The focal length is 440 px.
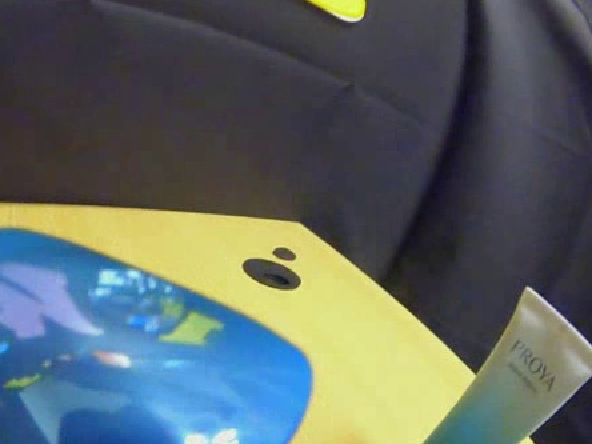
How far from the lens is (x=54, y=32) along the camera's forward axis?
276mm

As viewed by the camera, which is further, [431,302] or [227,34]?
[431,302]

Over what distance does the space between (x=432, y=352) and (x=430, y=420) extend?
0.348 feet

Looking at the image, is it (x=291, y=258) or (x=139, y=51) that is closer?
(x=139, y=51)

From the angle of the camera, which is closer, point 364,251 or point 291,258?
point 291,258

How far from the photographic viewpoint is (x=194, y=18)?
336 millimetres

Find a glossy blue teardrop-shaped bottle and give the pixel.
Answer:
[104, 411]

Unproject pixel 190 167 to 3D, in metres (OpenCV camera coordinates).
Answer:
(-0.105, -0.064, 0.434)

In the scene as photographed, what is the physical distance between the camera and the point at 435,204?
65.6cm

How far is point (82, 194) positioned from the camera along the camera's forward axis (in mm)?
388

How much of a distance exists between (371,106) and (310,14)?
5.93 inches

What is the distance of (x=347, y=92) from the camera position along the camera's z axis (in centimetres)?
47.9

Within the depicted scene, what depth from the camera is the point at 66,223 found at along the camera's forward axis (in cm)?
35.2

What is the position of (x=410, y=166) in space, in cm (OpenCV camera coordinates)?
(17.3, -9.3, 60.5)

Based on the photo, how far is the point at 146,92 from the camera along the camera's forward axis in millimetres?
355

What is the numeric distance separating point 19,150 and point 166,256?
171 millimetres

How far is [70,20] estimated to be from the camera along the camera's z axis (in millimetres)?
278

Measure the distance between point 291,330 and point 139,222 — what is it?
197 mm
